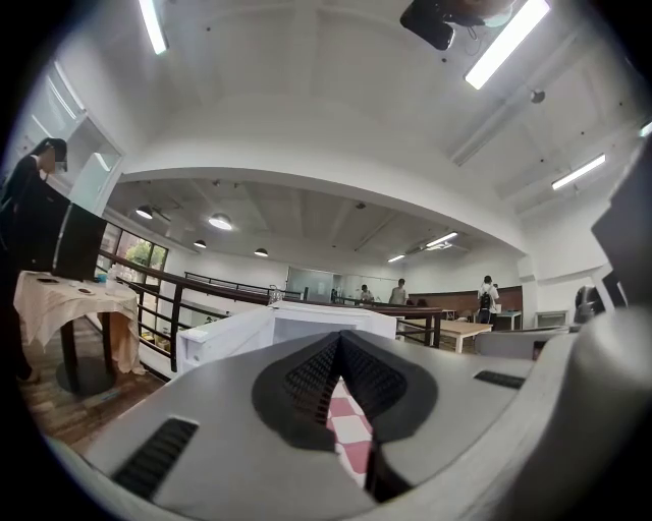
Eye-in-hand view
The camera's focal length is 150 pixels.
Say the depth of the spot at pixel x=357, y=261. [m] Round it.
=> The spot at pixel x=357, y=261 sits 4.93m from the camera.
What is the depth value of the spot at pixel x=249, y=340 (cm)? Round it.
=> The depth of the spot at pixel x=249, y=340 is 26cm.
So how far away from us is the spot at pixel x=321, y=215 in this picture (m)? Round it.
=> The spot at pixel x=321, y=215 is at a depth of 3.59m.
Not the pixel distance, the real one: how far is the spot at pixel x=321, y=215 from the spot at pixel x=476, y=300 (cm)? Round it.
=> Measured in 3D, the distance from the spot at pixel x=321, y=215 to the spot at pixel x=476, y=300 is 511cm.
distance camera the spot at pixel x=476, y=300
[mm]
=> The z-distance from the camera to the spot at pixel x=476, y=300 is 3549mm.
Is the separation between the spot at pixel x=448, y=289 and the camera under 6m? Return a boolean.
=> true
